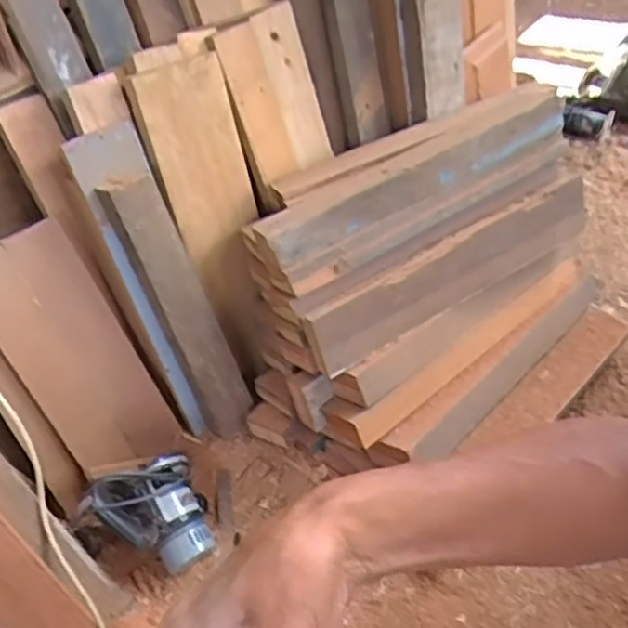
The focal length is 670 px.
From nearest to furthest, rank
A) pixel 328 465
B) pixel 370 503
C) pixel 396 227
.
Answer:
pixel 370 503 < pixel 396 227 < pixel 328 465

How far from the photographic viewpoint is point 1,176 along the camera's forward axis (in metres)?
1.401

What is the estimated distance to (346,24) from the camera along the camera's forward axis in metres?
1.354

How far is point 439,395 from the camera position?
1342mm

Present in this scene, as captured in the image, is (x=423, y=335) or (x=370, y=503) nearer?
(x=370, y=503)

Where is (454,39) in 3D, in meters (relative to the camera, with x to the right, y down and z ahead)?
(0.293, -0.572, 1.389)

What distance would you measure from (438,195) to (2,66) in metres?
0.840

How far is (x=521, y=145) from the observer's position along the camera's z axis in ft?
4.229

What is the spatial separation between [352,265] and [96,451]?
2.250 feet

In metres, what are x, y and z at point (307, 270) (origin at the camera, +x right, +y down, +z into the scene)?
(-0.013, -0.079, 1.217)

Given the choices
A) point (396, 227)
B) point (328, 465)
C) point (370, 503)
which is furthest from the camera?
point (328, 465)

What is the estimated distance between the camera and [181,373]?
1435 millimetres

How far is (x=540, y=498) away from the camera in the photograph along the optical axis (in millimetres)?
360

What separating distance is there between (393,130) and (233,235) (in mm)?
435

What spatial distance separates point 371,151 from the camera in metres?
1.489

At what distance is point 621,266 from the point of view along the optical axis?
6.148ft

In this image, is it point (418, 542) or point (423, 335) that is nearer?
point (418, 542)

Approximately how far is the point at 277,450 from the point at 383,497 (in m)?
1.158

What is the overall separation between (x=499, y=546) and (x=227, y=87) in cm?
115.2

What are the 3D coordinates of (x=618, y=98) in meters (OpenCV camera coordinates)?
(1.018, -0.723, 2.233)

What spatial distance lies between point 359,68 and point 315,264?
48.0cm

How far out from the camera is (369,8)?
1.348m

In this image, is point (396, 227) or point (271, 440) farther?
point (271, 440)
